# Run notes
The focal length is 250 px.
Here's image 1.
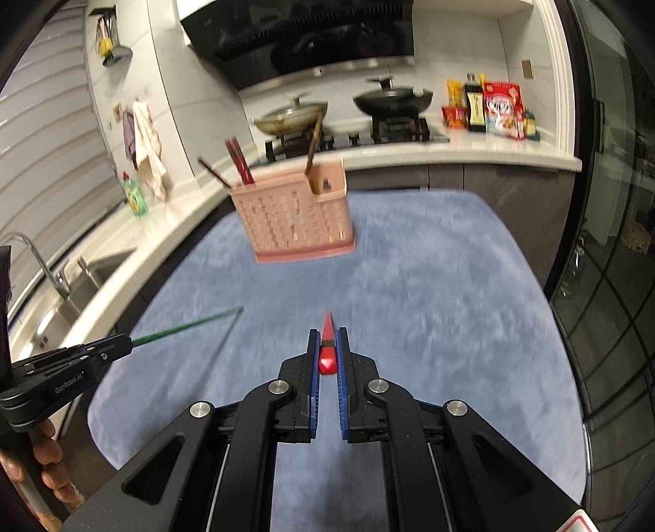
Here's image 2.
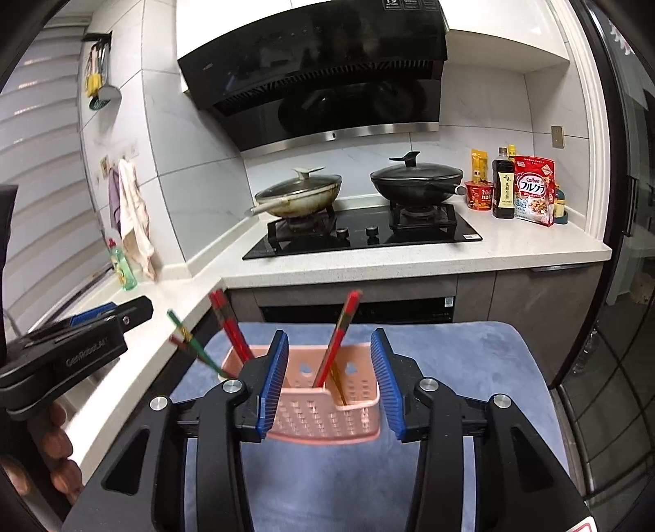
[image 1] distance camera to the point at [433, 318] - 29 centimetres.
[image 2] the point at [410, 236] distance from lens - 74 centimetres.
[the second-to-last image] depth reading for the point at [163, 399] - 26 centimetres.
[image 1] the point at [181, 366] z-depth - 30 centimetres.
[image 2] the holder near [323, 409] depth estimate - 26 centimetres.
